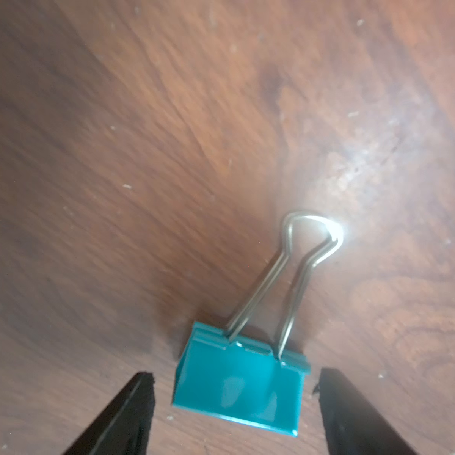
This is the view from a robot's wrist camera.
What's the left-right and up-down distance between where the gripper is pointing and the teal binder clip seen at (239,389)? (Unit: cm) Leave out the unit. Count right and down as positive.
(+0.0, +1.0)
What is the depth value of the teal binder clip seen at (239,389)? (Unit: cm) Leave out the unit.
10.2
